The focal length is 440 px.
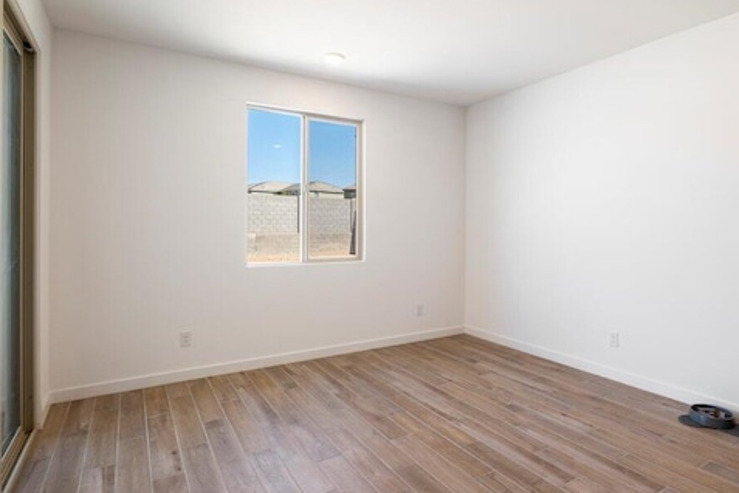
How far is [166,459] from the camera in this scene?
8.32ft

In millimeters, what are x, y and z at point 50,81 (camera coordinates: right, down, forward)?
(-2192, -1155, 3292)

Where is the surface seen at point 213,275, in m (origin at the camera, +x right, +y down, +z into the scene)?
(-1.30, 0.24, 3.90)

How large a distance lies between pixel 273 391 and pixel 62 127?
8.02 feet

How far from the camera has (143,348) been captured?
12.0 ft

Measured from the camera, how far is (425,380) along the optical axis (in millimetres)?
3605

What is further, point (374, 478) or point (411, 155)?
point (411, 155)

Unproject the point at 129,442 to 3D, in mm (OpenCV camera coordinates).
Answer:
(-1366, 1128, 2752)

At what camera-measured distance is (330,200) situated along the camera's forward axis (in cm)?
453

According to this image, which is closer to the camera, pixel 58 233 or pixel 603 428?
pixel 603 428

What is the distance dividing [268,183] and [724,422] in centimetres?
394

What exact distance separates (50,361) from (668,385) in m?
4.47

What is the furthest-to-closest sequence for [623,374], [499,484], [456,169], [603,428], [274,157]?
[456,169] > [274,157] > [623,374] > [603,428] > [499,484]

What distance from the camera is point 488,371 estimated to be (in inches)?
149

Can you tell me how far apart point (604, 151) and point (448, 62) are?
5.07 ft

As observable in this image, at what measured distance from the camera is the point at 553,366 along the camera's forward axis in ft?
12.6

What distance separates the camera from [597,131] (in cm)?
356

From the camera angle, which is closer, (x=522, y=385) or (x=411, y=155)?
(x=522, y=385)

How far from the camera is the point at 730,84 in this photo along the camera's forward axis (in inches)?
105

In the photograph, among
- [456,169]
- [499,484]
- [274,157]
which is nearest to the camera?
[499,484]

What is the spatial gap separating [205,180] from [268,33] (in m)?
1.31

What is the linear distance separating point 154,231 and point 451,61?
2.82 meters

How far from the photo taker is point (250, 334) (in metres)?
4.04
